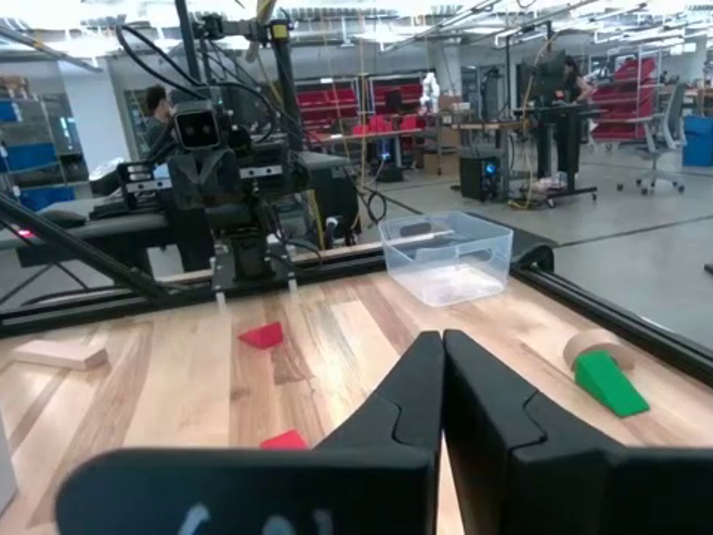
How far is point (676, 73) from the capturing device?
491.4cm

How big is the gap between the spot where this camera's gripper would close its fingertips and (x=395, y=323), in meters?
0.490

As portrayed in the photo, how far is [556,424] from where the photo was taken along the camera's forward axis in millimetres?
62

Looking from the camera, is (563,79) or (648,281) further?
(563,79)

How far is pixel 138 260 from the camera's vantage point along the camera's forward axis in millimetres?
1137

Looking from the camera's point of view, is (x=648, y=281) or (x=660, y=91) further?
(x=660, y=91)

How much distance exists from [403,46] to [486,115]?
3.508ft

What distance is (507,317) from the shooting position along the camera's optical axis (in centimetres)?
56.9

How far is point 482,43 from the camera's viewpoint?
4724 mm

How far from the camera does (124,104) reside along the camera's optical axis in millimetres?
4392

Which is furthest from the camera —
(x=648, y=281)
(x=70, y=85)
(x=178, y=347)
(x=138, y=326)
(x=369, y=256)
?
(x=70, y=85)

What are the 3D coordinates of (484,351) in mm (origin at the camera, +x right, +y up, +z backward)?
(25, -16, -90)

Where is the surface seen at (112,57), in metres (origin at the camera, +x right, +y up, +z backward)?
(-2.064, 1.786, -4.240)

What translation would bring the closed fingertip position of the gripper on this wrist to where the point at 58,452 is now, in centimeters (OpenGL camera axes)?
(-27.1, -13.8, -31.7)

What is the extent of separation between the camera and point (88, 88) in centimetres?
430.2

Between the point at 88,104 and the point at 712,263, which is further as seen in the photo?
the point at 88,104

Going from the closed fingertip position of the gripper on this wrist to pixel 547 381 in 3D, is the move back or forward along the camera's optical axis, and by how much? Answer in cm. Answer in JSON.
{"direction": "forward", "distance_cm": 32.5}

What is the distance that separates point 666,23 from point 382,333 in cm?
583.2

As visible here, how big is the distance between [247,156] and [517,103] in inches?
187.62

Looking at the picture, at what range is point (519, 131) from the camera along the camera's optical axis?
475.1cm

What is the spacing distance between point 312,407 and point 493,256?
323mm

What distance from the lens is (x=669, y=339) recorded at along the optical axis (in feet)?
1.453

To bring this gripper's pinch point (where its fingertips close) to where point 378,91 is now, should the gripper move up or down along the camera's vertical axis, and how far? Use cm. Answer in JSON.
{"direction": "up", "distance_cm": 174.0}

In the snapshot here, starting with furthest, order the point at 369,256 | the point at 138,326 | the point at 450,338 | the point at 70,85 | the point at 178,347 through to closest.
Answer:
the point at 70,85 → the point at 369,256 → the point at 138,326 → the point at 178,347 → the point at 450,338

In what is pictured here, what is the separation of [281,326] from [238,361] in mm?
92

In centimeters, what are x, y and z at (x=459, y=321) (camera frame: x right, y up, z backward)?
(12.6, -6.6, -57.6)

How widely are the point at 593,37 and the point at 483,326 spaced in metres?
5.329
